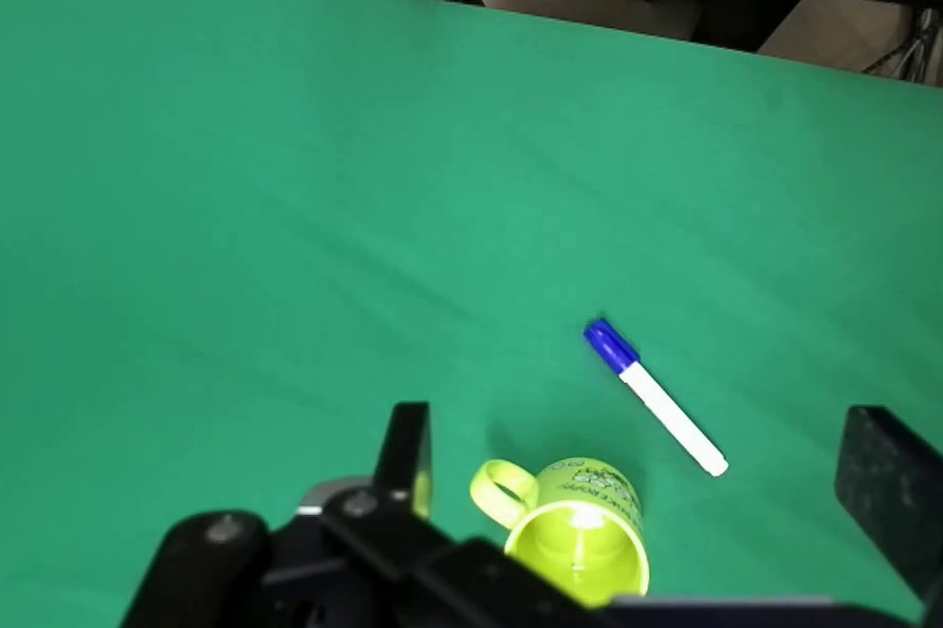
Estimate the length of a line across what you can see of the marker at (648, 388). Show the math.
Actual span ≈ 13.3 cm
Opposite edges: (591, 324), (723, 472)
Span in the image = √((723 - 591)² + (472 - 324)²) = 198 px
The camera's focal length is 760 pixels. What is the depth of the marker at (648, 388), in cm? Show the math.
Depth = focal length × actual span / span in the image = 760 × 13.3 / 198 = 51.1 cm
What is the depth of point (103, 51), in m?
0.542
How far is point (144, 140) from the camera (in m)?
0.547
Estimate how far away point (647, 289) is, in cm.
50.7
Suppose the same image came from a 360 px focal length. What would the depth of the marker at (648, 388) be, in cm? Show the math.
Depth = focal length × actual span / span in the image = 360 × 13.3 / 198 = 24.2 cm
